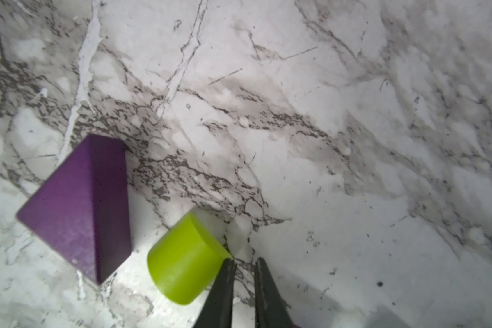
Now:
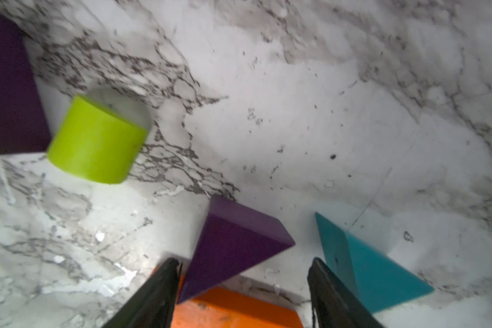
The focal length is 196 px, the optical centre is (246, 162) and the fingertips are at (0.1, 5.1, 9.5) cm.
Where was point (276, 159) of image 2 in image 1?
[328, 280]
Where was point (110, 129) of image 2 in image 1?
[200, 256]
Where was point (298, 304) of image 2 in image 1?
out of view
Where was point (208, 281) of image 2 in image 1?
out of view
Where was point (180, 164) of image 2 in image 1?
[240, 276]
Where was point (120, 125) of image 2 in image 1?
[209, 252]
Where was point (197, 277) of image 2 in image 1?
out of view
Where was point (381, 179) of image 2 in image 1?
[423, 310]
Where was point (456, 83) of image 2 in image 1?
out of view
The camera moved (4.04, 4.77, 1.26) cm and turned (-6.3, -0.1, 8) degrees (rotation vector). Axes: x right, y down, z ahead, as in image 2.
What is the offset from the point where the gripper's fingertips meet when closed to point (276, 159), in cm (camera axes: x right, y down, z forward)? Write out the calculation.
In image 1: (328, 280)
Lens distortion: small, but non-square pixels can throw off triangulation
Depth ~ 11.2 cm
Right of the camera = (x - centre x) * depth / focal length = (276 - 246) * 11.2 / 196 = 1.7 cm
Down from the camera = (y - centre y) * depth / focal length = (159 - 162) * 11.2 / 196 = -0.2 cm
Offset = (right, down, depth) - fingertips = (1.7, -0.2, 11.2) - (0.1, 5.1, 9.5) = (1.6, -5.3, 1.7) cm
Between the fingers? no
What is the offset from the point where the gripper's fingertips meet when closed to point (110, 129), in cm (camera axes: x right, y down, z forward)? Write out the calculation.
In image 1: (200, 256)
Lens distortion: small, but non-square pixels can throw off triangulation
Depth ~ 8.8 cm
Right of the camera = (x - centre x) * depth / focal length = (110 - 246) * 8.8 / 196 = -6.1 cm
Down from the camera = (y - centre y) * depth / focal length = (129 - 162) * 8.8 / 196 = -1.5 cm
Offset = (right, down, depth) - fingertips = (-6.1, -1.5, 8.8) - (0.1, 5.1, 9.5) = (-6.2, -6.6, -0.7) cm
Between the fingers? no
